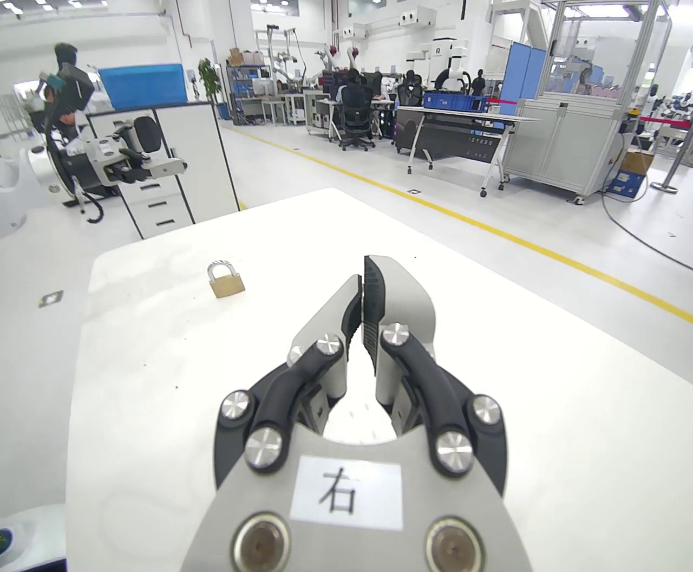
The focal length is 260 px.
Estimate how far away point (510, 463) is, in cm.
21.3
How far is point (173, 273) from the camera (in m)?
0.480
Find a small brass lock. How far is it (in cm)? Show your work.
Position in the image: (226, 280)
Opposite edges: (209, 284), (237, 273)
Span in pixels = sqrt((237 - 209)^2 + (284 - 273)^2) = 30 px
True span: about 4.6 cm
Distance = focal length * true span / span in pixels = 260 * 4.6 / 30 = 39.9 cm
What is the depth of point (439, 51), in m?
3.357
